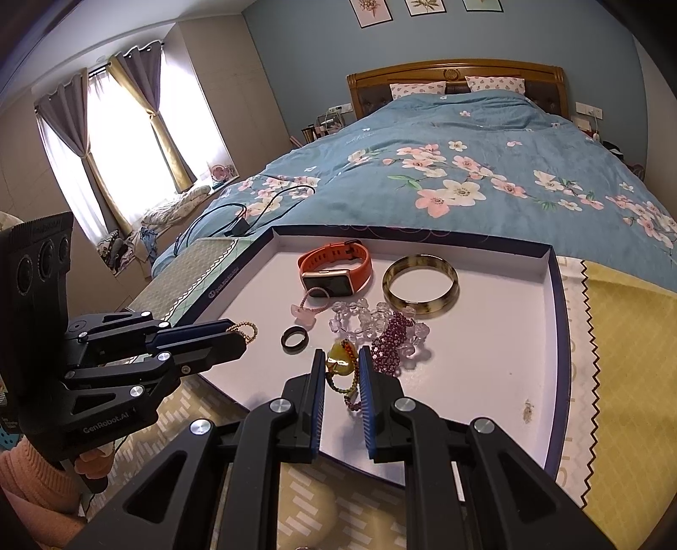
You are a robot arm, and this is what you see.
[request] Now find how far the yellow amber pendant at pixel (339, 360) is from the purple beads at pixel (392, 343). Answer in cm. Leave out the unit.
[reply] 5.1
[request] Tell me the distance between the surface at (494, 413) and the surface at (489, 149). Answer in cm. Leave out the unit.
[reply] 82.7
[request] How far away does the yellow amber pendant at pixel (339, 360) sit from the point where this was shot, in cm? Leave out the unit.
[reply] 12.2
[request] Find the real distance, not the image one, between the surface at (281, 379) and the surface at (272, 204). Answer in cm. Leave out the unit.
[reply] 70.0
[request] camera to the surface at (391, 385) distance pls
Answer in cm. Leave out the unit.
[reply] 9.3
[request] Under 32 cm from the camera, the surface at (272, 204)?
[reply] No.
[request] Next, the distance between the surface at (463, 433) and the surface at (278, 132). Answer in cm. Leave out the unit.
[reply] 301.8
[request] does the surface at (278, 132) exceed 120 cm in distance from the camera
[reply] Yes.
